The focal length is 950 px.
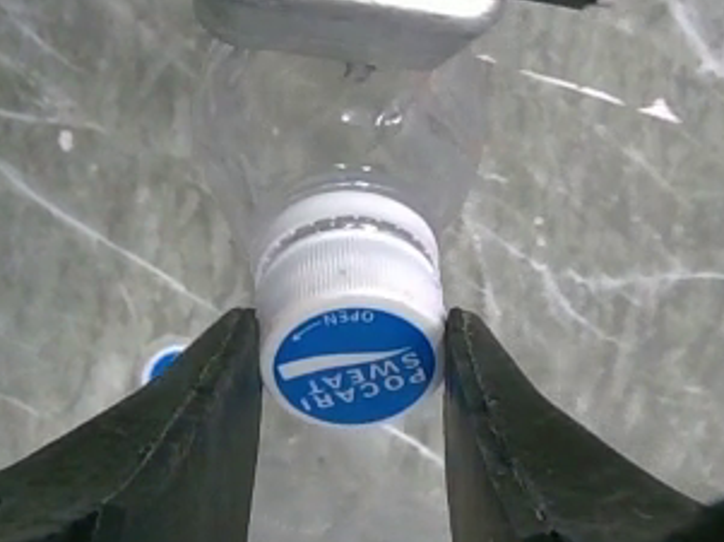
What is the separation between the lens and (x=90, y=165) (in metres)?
0.390

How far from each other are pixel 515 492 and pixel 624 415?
1.486 ft

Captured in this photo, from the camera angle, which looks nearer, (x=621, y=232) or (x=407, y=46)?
(x=407, y=46)

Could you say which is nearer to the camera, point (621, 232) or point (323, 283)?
point (323, 283)

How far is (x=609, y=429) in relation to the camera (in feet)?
1.666

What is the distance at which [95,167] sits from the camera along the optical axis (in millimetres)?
391

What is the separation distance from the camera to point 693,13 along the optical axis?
0.483m

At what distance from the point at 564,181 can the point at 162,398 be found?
392 millimetres

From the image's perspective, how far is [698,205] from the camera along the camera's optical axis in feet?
1.654

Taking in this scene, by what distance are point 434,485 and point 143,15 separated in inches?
10.27

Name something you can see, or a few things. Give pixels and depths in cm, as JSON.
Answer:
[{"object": "blue cap", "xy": [354, 374], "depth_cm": 14.4}]

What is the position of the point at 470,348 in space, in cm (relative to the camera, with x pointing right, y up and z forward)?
(1.4, -1.0, 12.2)

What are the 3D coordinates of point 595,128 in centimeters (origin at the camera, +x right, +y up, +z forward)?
(11.8, 7.2, 47.4)

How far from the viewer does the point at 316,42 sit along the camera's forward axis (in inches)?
5.33

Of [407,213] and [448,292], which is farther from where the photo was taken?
[448,292]

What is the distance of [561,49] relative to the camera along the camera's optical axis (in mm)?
459

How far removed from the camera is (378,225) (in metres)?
0.147

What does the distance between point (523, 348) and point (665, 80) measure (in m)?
0.157
